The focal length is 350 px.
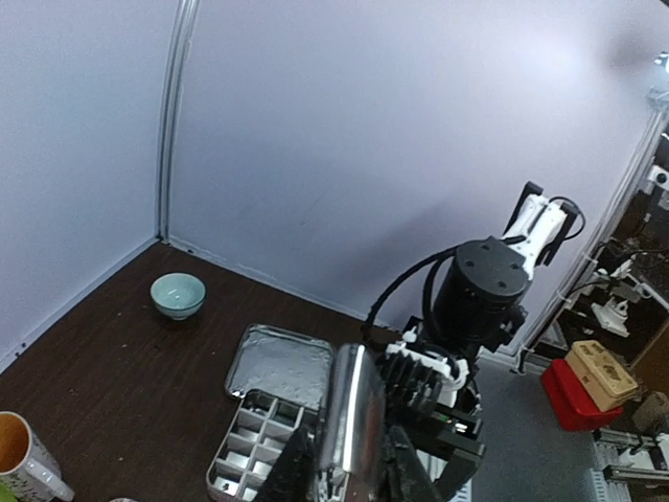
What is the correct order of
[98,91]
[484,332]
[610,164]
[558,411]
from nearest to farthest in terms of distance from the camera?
[484,332] < [98,91] < [610,164] < [558,411]

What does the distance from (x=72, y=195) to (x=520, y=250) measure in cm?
74.5

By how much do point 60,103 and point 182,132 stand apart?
1.144 ft

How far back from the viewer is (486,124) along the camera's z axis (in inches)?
24.32

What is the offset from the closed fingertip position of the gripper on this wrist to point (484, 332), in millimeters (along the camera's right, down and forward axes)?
(104, 0, 153)

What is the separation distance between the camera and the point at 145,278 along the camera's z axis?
0.712 m

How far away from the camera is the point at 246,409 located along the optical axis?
0.498m

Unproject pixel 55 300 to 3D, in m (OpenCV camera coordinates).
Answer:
(-0.584, 0.080, 0.547)

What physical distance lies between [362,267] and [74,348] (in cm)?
64.0

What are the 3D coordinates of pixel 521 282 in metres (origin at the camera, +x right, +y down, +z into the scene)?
(0.126, 0.015, 0.229)

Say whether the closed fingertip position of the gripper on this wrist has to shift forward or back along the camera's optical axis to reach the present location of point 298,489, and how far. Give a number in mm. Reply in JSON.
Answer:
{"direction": "back", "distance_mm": 27}

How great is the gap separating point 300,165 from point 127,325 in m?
0.491

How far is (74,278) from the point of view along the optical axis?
1.947 feet

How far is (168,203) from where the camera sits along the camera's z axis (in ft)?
2.804

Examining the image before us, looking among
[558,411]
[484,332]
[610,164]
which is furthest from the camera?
[558,411]

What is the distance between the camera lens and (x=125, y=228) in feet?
2.404

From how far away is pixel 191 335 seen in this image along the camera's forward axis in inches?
24.81

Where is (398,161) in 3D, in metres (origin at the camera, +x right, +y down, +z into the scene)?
(0.112, -0.203, 0.693)

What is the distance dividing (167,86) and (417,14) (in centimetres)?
57.0

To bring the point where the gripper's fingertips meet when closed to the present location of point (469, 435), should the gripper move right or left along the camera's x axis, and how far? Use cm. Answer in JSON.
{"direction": "right", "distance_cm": 8.2}

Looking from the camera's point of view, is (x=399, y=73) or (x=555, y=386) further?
(x=555, y=386)

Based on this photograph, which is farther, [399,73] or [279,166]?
[279,166]

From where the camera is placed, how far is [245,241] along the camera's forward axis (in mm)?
861

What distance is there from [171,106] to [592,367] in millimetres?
1178

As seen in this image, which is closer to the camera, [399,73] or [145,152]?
[399,73]

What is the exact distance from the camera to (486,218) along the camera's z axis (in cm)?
70.4

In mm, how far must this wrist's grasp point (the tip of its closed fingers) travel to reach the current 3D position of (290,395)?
531
